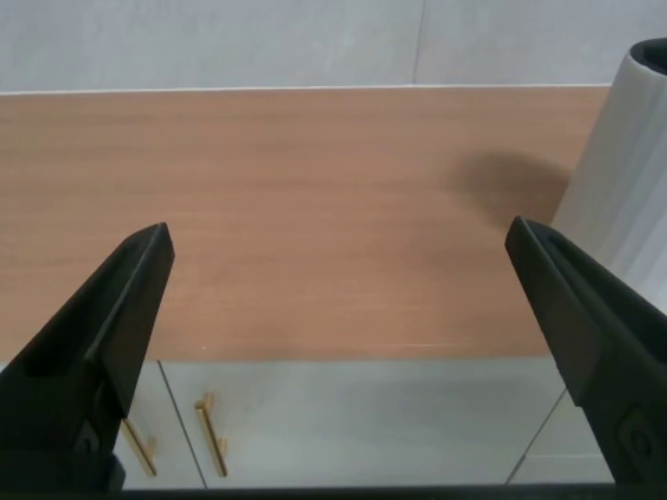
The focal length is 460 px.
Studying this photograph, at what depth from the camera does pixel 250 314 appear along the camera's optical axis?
0.386 m

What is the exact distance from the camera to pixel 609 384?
0.089 meters

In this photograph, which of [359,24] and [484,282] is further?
[359,24]

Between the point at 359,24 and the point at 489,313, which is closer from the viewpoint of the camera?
the point at 489,313

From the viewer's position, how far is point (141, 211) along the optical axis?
0.497 meters

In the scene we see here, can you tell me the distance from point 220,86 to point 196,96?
52 mm

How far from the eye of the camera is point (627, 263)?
374mm

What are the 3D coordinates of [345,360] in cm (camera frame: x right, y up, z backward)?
(0.9, -8.9, -36.2)

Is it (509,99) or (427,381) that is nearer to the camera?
(427,381)

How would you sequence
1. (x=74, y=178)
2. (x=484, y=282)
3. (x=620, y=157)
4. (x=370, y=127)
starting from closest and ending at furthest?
(x=620, y=157), (x=484, y=282), (x=74, y=178), (x=370, y=127)

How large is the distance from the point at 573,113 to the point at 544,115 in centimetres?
5.9

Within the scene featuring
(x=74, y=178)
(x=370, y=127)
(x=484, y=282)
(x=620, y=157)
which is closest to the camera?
(x=620, y=157)

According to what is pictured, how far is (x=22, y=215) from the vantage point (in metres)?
0.486

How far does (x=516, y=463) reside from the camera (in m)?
0.560

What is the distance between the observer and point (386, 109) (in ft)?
2.454

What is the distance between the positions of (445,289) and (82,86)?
2.429ft

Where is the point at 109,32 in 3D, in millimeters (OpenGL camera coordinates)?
(-376, 364, -726)

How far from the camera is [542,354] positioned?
0.363 m

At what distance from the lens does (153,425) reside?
1.418 ft

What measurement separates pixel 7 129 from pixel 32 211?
0.877 feet

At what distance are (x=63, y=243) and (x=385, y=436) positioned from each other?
1.303 ft

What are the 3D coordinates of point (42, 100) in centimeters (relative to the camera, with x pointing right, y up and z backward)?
(-50.8, 26.0, -74.7)

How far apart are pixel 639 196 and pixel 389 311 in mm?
210
